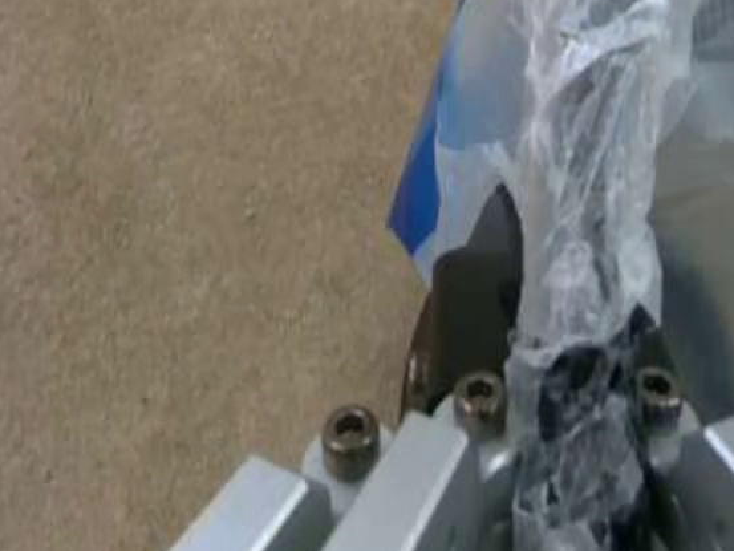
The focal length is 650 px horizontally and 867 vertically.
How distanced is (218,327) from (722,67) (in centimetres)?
29.6

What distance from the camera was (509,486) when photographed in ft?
0.324

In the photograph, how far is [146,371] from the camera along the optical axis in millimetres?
387

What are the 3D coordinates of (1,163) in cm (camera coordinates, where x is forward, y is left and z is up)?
(40.5, 20.8, 4.9)

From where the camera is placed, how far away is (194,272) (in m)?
0.404

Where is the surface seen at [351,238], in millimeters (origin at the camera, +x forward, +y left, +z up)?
(422, 8, 18)

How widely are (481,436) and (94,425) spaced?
32.4cm

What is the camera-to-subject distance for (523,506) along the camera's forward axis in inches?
3.91

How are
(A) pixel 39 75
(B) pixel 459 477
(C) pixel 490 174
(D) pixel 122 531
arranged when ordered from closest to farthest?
1. (B) pixel 459 477
2. (C) pixel 490 174
3. (D) pixel 122 531
4. (A) pixel 39 75

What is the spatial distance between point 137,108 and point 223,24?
0.071 meters

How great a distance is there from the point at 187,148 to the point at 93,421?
13.3cm

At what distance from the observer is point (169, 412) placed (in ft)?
1.256

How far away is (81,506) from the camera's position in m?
0.366

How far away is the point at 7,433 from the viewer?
0.371 m

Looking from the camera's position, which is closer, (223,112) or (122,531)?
(122,531)

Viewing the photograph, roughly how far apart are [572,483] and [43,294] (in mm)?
360

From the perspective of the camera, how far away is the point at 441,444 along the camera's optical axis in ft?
0.288

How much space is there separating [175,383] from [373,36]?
0.219 meters

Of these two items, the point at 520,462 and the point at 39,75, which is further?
the point at 39,75

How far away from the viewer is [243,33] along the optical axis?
1.465ft

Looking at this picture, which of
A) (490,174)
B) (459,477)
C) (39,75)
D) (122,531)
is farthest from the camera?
(39,75)

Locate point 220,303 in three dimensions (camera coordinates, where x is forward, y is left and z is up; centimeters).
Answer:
(40.1, 8.4, -1.2)
